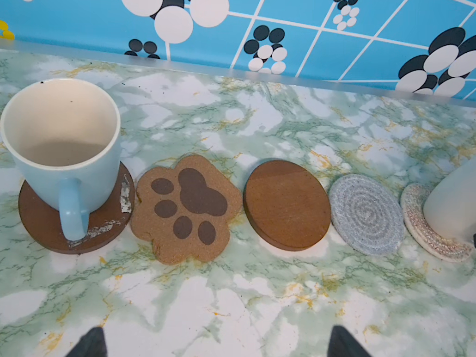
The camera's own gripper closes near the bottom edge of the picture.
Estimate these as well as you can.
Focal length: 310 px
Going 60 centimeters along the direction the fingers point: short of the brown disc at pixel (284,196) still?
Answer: no
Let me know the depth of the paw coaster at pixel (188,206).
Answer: 35.4 centimeters
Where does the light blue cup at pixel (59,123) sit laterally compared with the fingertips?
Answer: left: 13.7 centimeters
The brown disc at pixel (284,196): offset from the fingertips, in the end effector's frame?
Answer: right: 9.1 centimeters / down: 11.5 centimeters / forward: 26.4 centimeters
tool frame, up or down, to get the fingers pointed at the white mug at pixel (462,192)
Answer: down
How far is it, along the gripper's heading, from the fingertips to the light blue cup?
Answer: 20.5 centimeters
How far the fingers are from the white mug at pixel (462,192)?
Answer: 39.0 centimeters
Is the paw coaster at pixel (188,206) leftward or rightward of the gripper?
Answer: left
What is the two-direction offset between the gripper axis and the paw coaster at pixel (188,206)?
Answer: left: 2.5 centimeters / down: 10.9 centimeters
